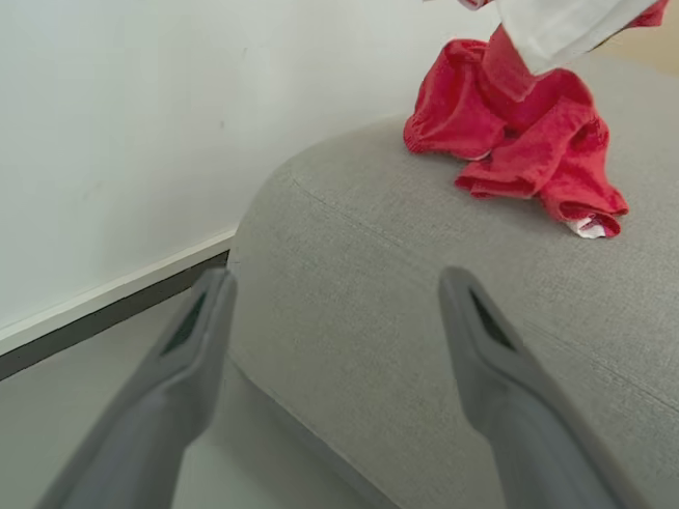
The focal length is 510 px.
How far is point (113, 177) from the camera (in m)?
0.593
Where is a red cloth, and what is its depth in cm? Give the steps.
Position in the image: (506, 119)
Edge pixels: (428, 74), (621, 194)
Size in pixels = sqrt((621 - 428)^2 + (194 - 74)^2) = 227 px
Actual size: about 19.4 cm
Distance from the camera = focal length * actual size / size in pixels = 510 * 19.4 / 227 = 43.6 cm
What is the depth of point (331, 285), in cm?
42.0
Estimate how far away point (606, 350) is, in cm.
33.2
